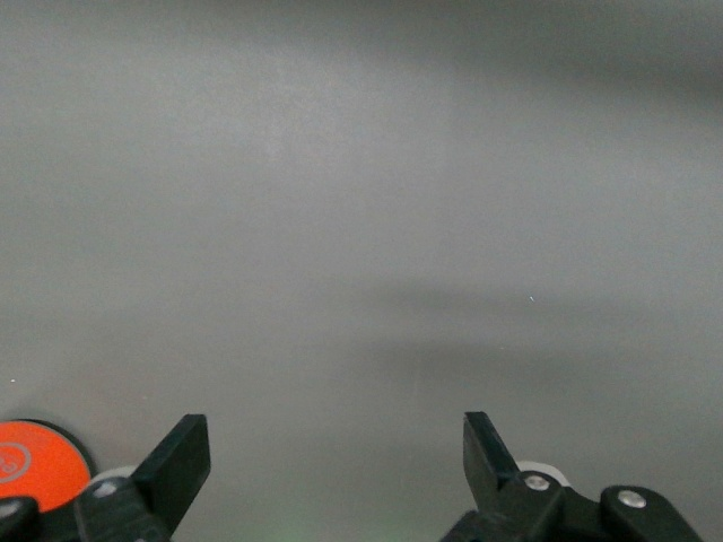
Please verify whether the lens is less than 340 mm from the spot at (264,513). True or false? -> false
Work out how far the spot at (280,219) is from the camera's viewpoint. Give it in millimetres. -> 559 mm
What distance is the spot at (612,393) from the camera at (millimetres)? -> 606 mm
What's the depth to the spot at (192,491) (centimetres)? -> 13.6 cm
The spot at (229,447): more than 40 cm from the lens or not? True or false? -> true
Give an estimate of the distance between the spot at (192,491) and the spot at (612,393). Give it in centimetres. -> 62.5 cm
